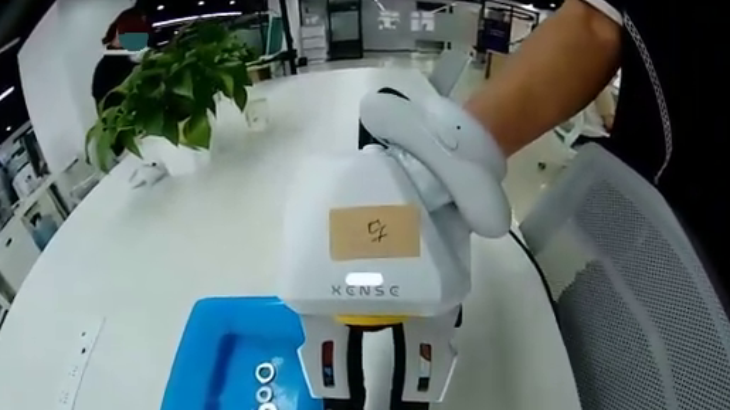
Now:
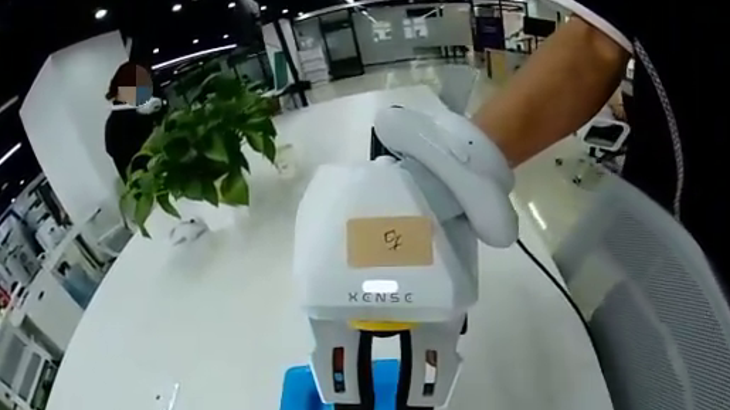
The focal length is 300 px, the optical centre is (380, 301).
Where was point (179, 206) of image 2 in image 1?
[142, 146]
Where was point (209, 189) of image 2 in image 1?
[170, 127]
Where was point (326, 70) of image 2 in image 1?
[325, 49]
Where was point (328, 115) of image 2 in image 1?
[313, 83]
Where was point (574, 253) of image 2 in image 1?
[544, 223]
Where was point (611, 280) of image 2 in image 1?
[585, 257]
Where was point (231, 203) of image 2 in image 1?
[192, 145]
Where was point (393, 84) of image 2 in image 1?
[388, 67]
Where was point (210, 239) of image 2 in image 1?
[169, 183]
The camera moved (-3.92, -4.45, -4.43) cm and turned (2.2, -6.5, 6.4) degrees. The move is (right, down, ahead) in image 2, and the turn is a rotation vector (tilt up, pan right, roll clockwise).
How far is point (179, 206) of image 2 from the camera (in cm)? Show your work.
Same point in image 1: (142, 146)
Lens distortion: too large to triangulate
Estimated depth: about 53.5 cm
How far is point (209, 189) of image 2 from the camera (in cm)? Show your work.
Same point in image 1: (170, 127)
Lens distortion: too large to triangulate
Estimated depth: about 45.9 cm
